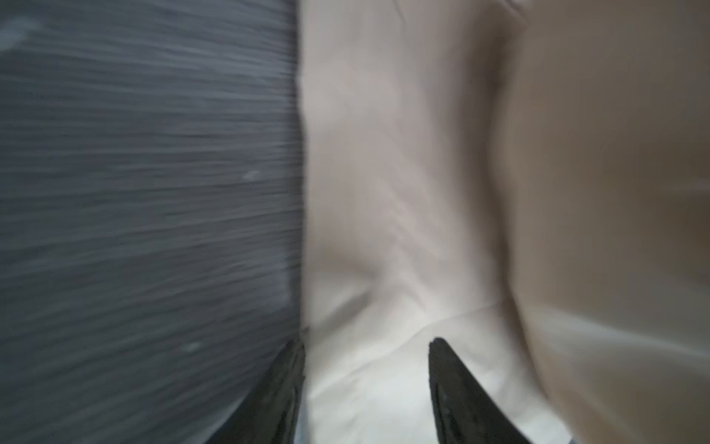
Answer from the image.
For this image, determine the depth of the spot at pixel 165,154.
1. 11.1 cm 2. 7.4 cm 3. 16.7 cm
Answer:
2
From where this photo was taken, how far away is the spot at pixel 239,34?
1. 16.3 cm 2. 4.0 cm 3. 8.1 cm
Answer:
3
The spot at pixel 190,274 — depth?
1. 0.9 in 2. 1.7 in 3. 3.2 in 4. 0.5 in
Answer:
3
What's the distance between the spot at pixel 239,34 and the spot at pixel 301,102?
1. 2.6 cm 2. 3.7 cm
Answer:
1
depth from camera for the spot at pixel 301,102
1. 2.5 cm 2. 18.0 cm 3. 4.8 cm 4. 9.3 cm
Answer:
4
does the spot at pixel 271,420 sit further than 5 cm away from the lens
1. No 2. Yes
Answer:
2
